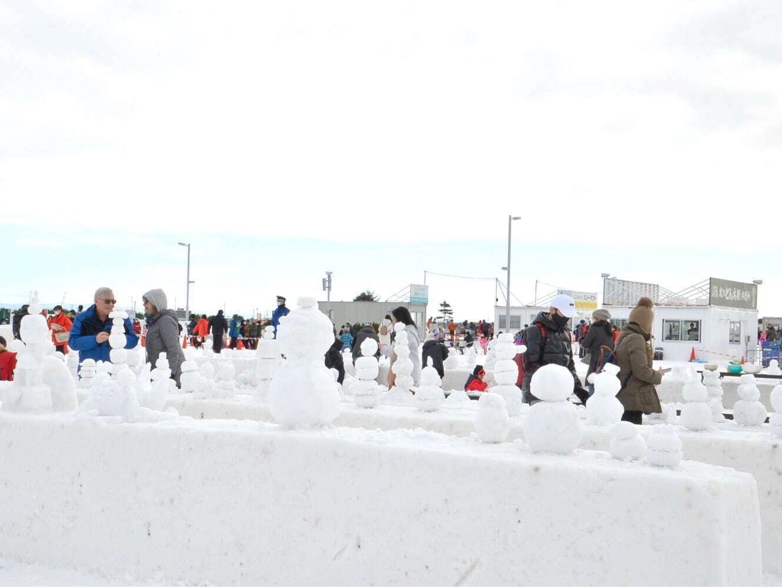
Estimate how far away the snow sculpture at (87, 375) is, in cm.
570.3
